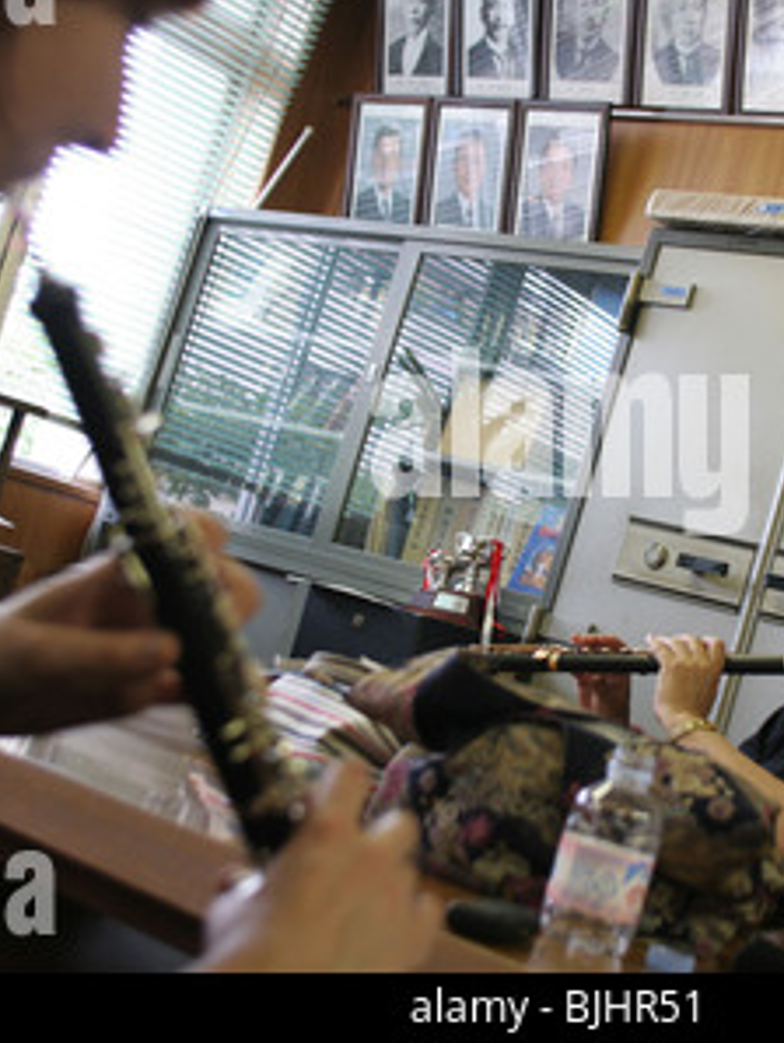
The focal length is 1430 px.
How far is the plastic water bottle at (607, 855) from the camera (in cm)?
111.6
